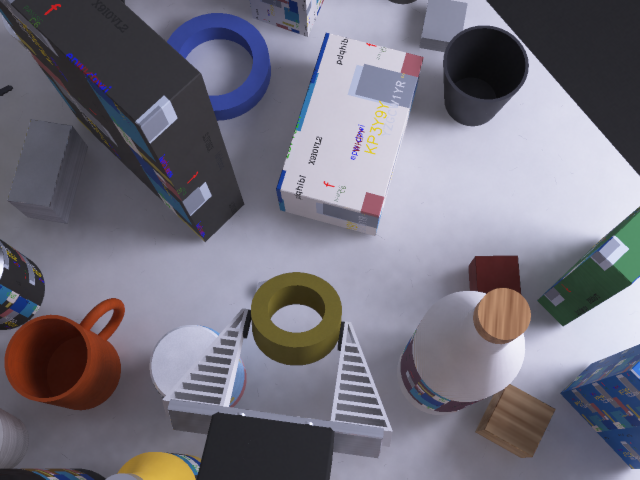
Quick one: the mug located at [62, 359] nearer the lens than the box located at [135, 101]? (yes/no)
no

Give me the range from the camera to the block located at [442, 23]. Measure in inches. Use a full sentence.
The distance from the camera to the block located at [442, 23] comes out to 32.6 inches.

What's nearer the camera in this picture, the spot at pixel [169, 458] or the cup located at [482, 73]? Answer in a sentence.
In the depth comparison of the spot at pixel [169, 458] and the cup located at [482, 73], the closer one is the spot at pixel [169, 458].

